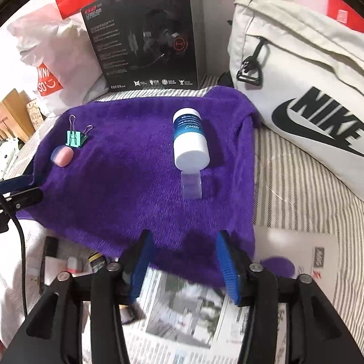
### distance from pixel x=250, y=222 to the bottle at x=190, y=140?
approximately 9.6 cm

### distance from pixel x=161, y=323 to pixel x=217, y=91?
approximately 28.4 cm

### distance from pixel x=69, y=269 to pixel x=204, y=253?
approximately 14.2 cm

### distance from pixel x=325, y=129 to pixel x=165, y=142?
approximately 20.1 cm

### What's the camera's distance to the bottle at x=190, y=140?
approximately 16.8 cm

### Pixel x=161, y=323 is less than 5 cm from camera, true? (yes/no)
no

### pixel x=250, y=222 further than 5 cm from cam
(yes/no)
yes

